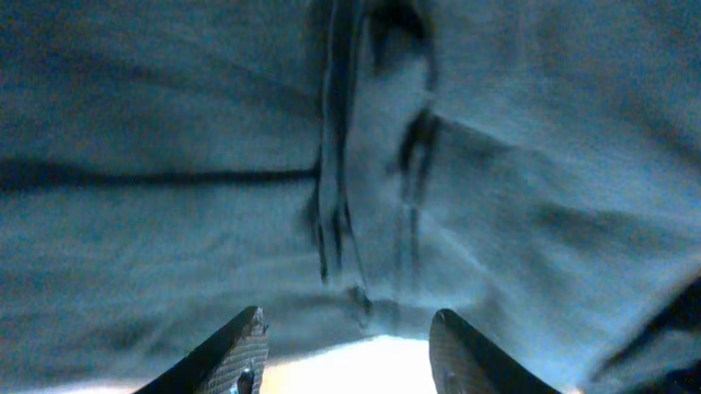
> How far does the dark cloth seen at (161, 108) sit to either side of the jaws?
left by 5.3 cm
> From what the wrist cam shows, up or down to be dead-on the dark cloth seen at (161, 108)?
up
> How far to go forward till I'm level with the dark cloth seen at (161, 108)?
around 2.9 cm
